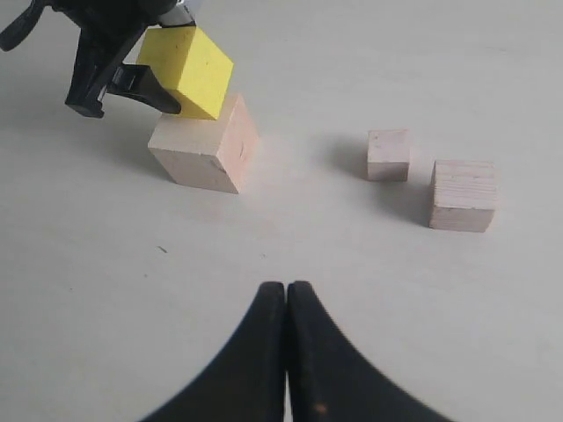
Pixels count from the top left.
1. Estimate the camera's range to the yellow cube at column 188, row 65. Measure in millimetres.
373
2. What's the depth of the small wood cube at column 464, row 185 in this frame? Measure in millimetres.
385
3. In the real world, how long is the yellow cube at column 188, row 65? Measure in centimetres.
9.0
